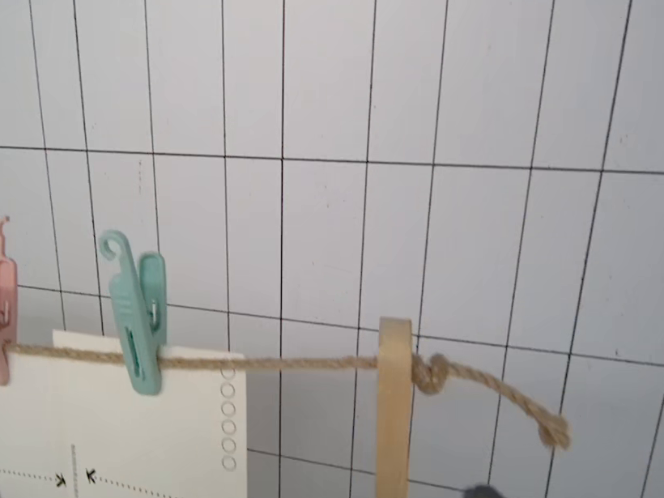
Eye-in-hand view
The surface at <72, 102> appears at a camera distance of 52.4 cm.
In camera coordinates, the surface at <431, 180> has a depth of 50.5 cm.
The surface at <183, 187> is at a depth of 53.9 cm.
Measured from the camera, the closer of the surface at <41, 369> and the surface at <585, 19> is the surface at <41, 369>.
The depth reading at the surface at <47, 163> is 55.0 cm.
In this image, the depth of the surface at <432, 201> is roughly 51.1 cm.
